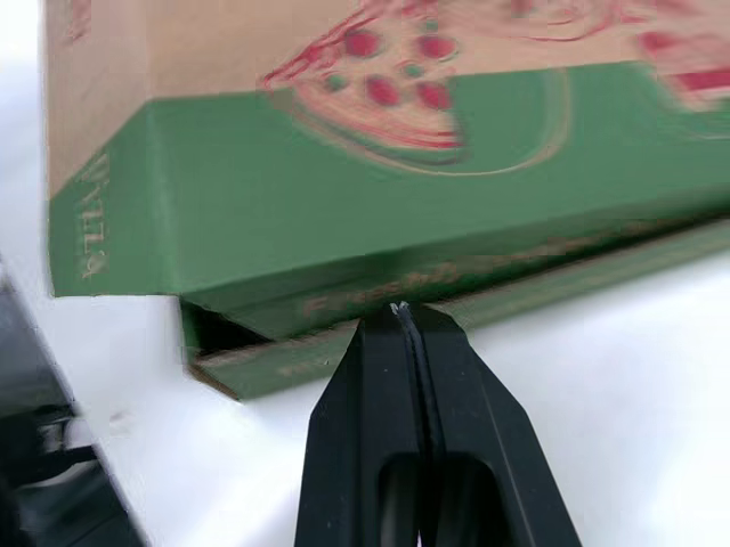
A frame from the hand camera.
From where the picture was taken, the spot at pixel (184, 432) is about 153 millimeters away.
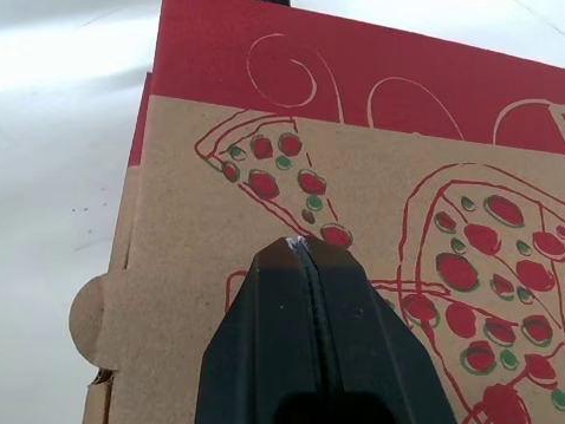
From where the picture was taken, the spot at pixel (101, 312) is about 89 millimeters away.
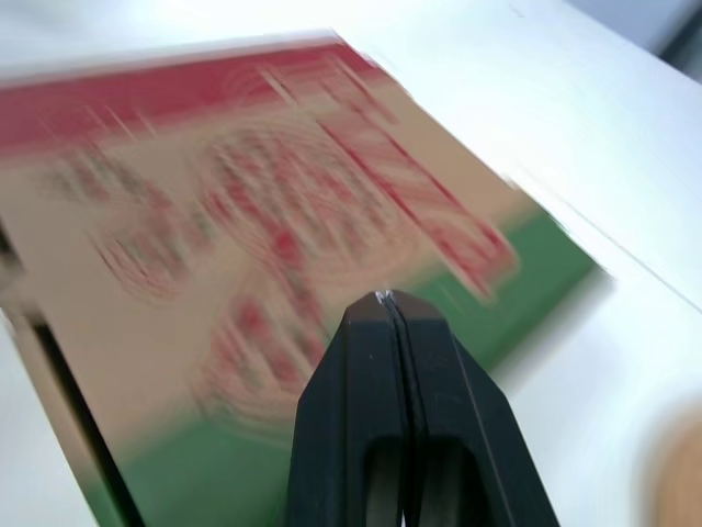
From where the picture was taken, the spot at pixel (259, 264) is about 145 millimeters away.
